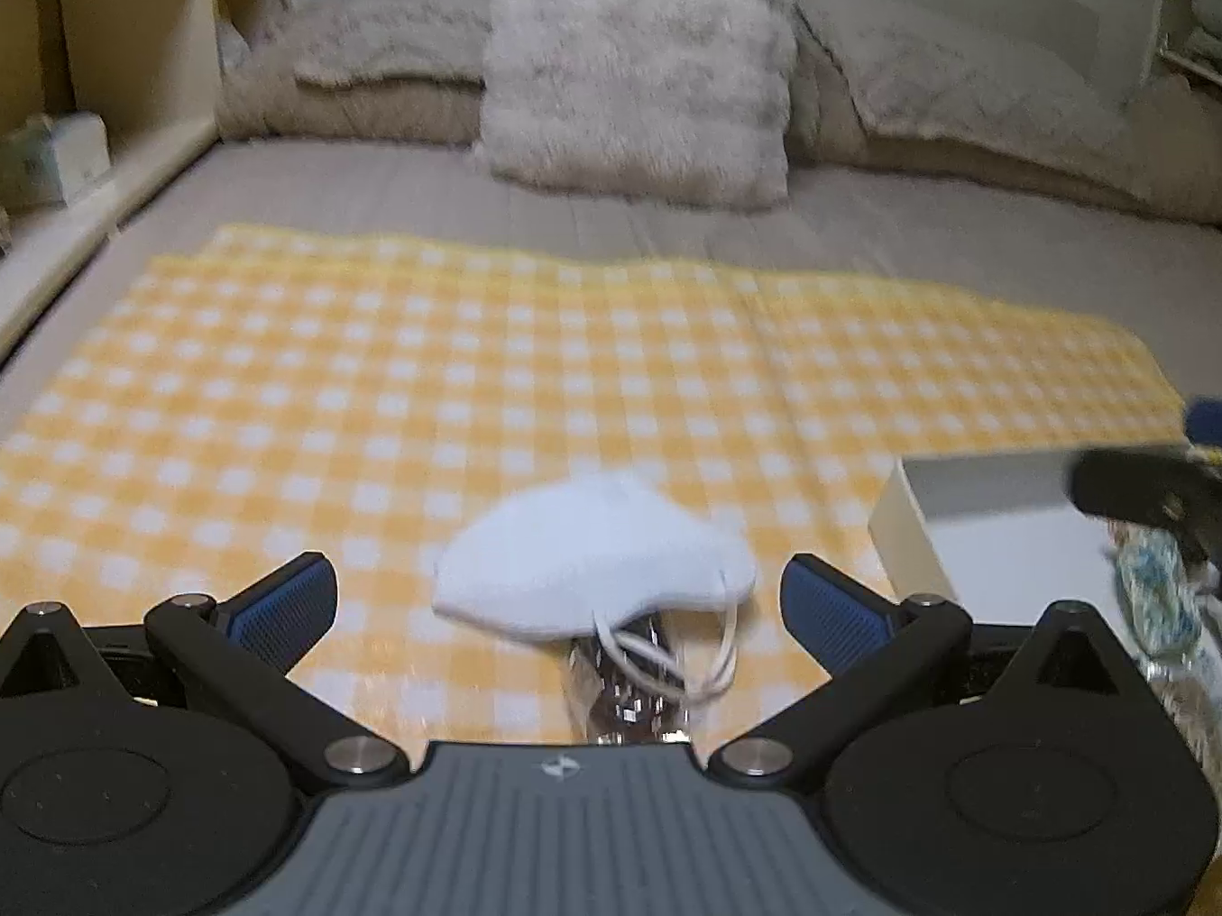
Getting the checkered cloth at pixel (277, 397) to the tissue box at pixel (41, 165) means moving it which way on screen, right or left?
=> left
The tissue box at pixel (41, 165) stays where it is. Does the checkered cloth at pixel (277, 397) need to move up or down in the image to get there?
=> up
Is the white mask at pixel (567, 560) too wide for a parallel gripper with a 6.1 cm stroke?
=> yes
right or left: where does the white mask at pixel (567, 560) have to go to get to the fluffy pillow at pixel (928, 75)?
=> right
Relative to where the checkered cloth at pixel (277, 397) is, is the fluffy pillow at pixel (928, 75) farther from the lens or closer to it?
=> farther
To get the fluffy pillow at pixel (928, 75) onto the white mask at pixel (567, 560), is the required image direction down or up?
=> down
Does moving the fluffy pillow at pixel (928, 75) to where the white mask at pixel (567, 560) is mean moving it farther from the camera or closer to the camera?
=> closer
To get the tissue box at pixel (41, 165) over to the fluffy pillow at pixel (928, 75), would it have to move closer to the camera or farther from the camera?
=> farther
